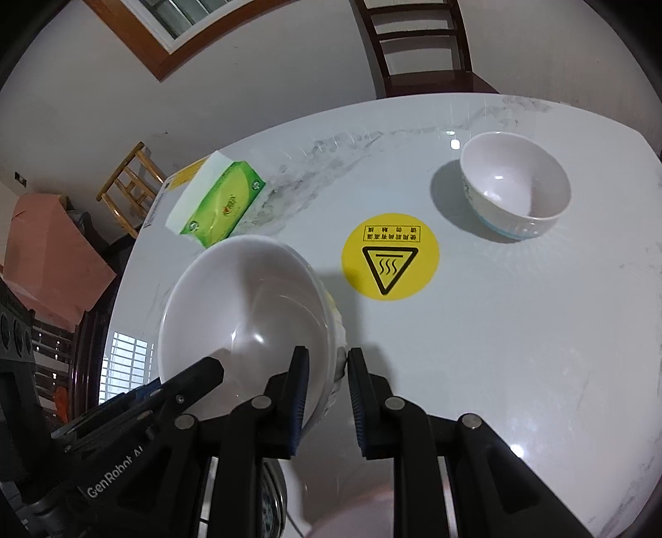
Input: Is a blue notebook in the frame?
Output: no
Input: the depth at the yellow warning sticker, in meters?
Output: 0.239 meters
